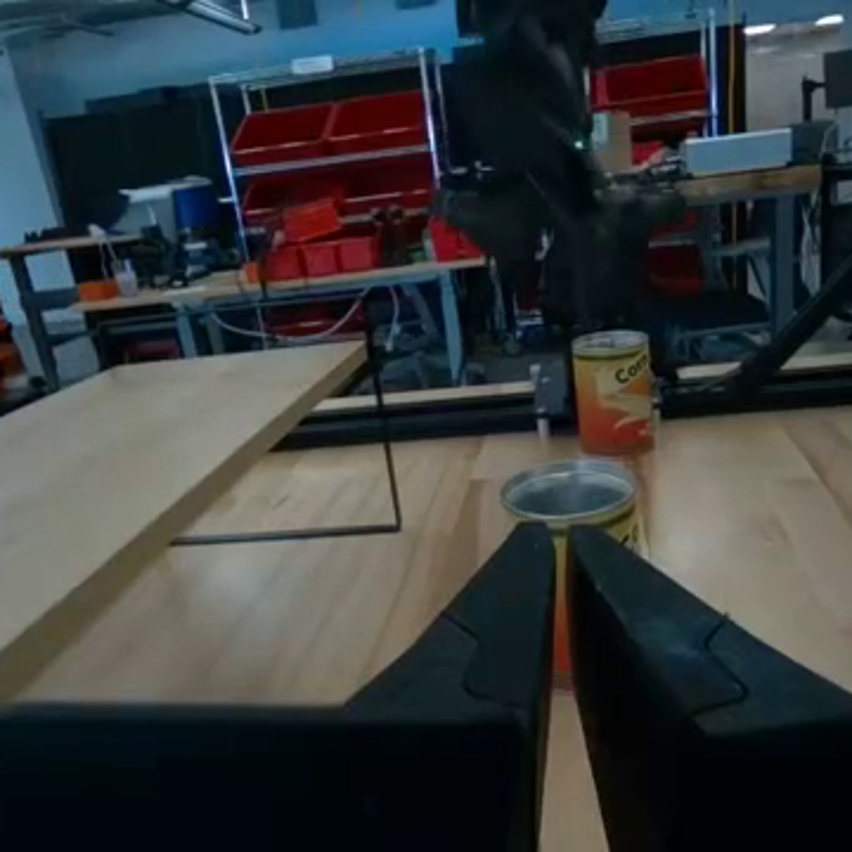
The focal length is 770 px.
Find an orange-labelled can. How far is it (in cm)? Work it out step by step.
Position in the image: (609, 353)
Edges: (578, 392), (652, 392)
Apparent size = 652 − 578 = 74 px
Real size ≈ 6.3 cm
Distance from the camera = focal length × real size / apparent size = 770 × 6.3 / 74 = 65.6 cm
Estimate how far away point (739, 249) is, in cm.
244.9
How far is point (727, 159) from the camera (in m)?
2.262
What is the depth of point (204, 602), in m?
0.513
